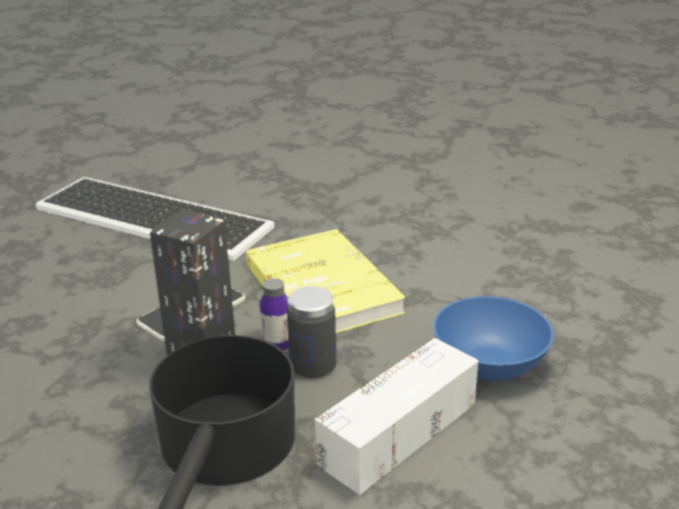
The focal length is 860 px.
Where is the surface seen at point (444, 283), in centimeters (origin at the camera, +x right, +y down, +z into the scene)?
(16.8, 4.6, 138.2)

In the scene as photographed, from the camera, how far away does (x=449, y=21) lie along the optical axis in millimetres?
2741

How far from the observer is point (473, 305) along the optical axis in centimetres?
123.8

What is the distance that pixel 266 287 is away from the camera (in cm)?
119.1

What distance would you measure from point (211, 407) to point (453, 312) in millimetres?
362

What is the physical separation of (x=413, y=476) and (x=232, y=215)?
2.283ft

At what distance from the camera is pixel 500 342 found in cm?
122.8

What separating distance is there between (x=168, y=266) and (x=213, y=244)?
6.3 centimetres

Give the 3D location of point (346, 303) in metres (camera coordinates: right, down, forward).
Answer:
(0.010, 0.073, 1.283)

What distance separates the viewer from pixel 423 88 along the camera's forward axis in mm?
2193

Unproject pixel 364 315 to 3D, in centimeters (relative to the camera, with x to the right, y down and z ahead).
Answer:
(3.7, 9.0, 127.9)

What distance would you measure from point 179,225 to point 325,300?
0.211 metres

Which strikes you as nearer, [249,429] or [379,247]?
[249,429]

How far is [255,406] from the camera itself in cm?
112.0

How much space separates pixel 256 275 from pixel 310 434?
38.9cm

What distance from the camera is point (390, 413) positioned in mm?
1000

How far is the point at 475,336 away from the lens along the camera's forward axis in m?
1.234

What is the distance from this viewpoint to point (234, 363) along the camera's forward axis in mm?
1119

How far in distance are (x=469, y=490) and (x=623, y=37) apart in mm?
1960
